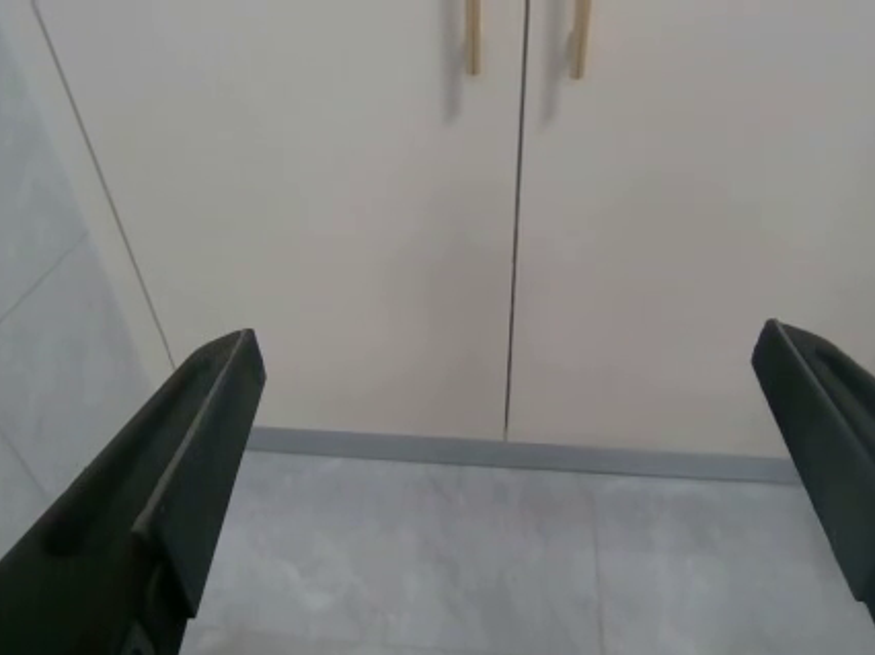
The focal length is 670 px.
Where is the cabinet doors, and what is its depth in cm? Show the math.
Location: (321, 185)
Opposite edges: (122, 219), (512, 219)
Span in pixels = 512 − 122 = 390 px
Actual span ≈ 39.9 cm
Distance = focal length × actual span ÷ span in pixels = 670 × 39.9 ÷ 390 = 68.5 cm
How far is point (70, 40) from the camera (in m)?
0.561
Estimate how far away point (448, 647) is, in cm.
78.6
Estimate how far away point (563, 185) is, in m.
0.625
